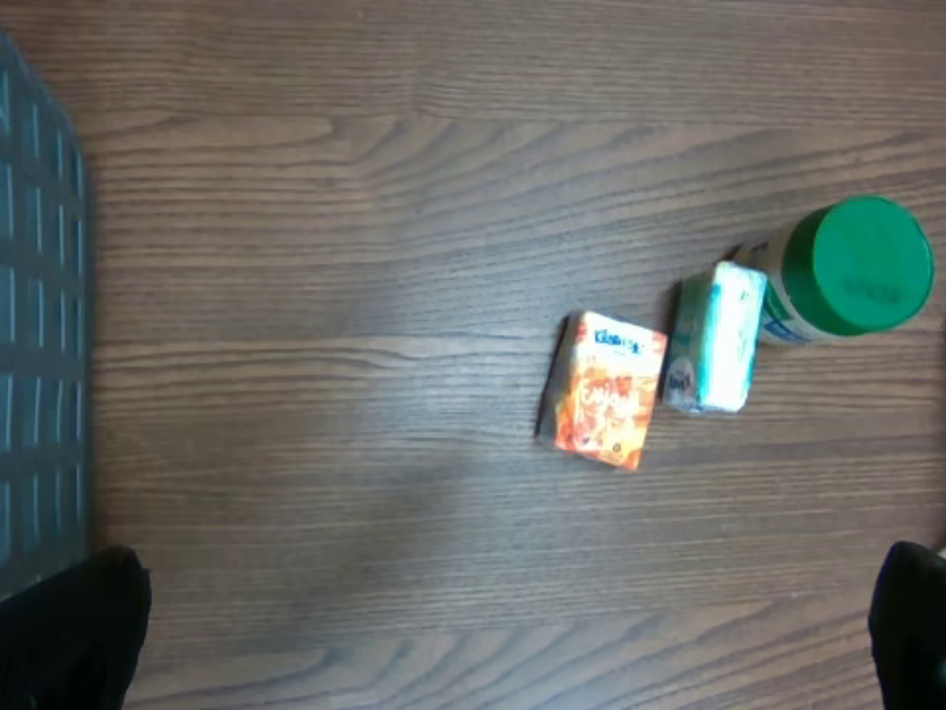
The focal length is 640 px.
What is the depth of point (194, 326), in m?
0.33
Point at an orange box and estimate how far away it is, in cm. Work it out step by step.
Position in the image: (609, 357)
Edge pixels: (583, 454), (623, 324)
Size in the image = sqrt((623 - 583)^2 + (454 - 324)^2) = 136 px
True size: about 7.2 cm
Depth = focal length * true size / size in the image = 640 * 7.2 / 136 = 33.9 cm
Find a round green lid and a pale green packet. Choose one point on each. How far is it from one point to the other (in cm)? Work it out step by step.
Round green lid: at (860, 267), depth: about 30.1 cm
Pale green packet: at (710, 357), depth: about 32.3 cm
Gap across the image: about 7.7 cm
Depth gap = 32.3 - 30.1 = 2.2 cm
Total distance = sqrt(gap across the image^2 + depth gap^2) = sqrt(7.7^2 + 2.2^2) = 8.0 cm
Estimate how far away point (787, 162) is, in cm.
39.3
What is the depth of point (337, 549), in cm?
33.7
